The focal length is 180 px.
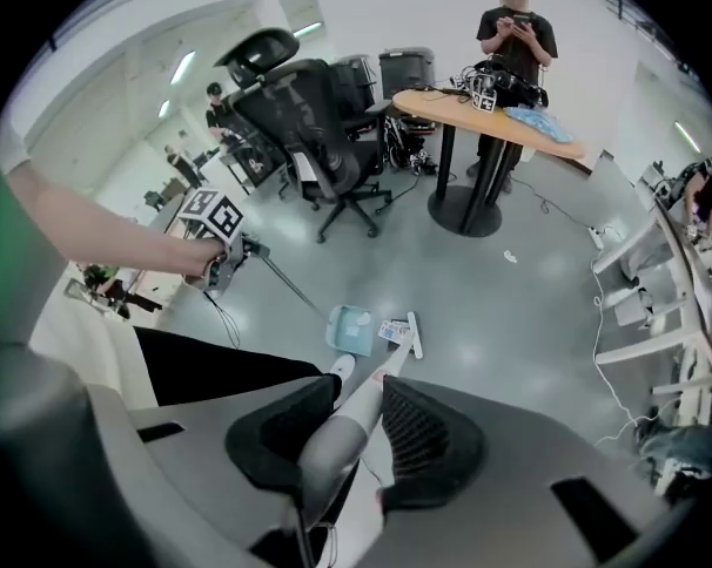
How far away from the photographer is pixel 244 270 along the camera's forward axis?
145.4 cm

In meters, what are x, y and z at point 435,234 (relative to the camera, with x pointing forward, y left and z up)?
(1.192, -0.569, 0.362)

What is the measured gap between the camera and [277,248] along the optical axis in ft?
4.819

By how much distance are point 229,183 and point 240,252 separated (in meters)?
4.505

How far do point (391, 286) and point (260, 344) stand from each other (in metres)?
0.976

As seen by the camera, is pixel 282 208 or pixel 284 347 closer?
pixel 284 347

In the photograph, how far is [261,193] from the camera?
2.044 metres

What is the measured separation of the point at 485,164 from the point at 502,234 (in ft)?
2.025

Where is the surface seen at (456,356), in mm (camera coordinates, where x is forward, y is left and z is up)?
(830, -537, -383)

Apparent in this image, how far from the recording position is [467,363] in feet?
2.625

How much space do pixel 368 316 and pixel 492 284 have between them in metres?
0.808

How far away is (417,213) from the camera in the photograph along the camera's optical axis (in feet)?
4.310

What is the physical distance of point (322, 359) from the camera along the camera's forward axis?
0.979 m

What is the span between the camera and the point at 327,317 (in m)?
1.087

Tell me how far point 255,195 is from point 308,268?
1.663m

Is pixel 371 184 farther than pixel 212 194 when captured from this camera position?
Yes

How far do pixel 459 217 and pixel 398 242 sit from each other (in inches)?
21.15

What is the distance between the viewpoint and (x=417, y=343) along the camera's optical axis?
2.885 feet

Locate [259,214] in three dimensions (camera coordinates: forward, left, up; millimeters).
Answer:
(1810, 1105, 807)

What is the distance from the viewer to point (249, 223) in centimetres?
177.9

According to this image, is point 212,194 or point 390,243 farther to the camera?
point 390,243

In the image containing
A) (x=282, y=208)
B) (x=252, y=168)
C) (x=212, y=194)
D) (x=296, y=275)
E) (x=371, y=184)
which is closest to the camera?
(x=212, y=194)

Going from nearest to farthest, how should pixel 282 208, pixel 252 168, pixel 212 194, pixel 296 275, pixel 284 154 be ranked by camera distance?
pixel 212 194, pixel 284 154, pixel 296 275, pixel 282 208, pixel 252 168
